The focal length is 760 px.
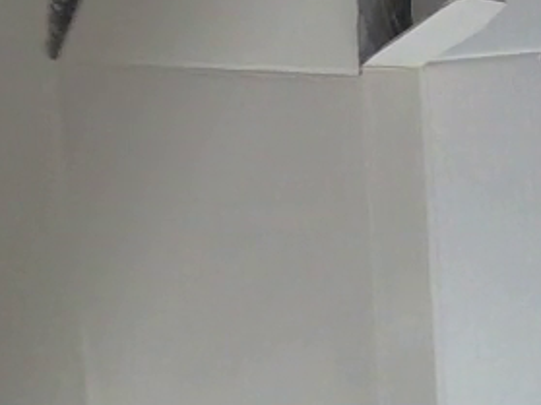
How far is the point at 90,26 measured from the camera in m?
0.192

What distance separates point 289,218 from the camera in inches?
10.17

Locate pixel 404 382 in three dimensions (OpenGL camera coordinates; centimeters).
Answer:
(5.6, -7.5, -32.0)

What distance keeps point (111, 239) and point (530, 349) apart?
20.5 cm

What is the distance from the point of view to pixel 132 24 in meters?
0.204

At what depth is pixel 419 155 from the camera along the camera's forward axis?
32.7 centimetres

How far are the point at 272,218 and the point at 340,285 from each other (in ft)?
0.157

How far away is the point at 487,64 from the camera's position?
317mm

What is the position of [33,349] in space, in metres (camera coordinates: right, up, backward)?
(-0.056, -0.035, -0.179)

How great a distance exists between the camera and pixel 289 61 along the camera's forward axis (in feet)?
0.848

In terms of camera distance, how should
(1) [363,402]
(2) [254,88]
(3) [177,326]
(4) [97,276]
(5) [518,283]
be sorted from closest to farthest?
(4) [97,276] → (3) [177,326] → (2) [254,88] → (1) [363,402] → (5) [518,283]

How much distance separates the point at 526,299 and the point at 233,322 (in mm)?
149

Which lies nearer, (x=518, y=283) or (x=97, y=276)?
(x=97, y=276)

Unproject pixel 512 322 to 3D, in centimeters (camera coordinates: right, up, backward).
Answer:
(10.3, -5.1, -32.6)

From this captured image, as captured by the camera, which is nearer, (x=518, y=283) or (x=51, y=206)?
(x=51, y=206)

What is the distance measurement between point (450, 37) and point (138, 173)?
152 millimetres

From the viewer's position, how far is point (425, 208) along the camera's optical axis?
1.076 ft

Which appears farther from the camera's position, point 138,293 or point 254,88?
point 254,88

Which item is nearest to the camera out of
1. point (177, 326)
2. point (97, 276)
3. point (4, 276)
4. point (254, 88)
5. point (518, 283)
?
point (4, 276)

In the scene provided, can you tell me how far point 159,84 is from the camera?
211 mm

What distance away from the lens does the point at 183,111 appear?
0.218 metres

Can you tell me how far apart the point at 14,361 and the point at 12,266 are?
0.022 metres

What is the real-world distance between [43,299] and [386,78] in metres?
0.178
